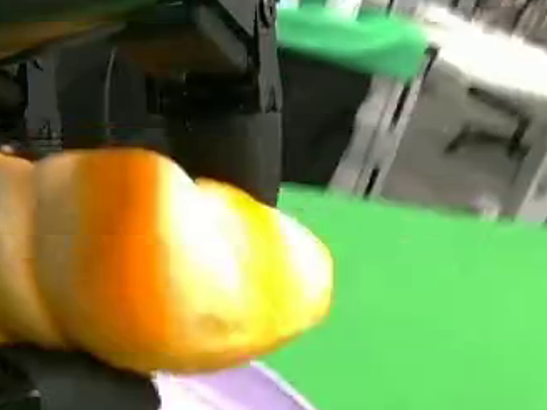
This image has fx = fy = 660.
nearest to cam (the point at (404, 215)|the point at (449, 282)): The point at (449, 282)
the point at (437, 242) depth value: 0.500m
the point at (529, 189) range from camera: 1.164m
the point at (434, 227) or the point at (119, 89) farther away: The point at (119, 89)
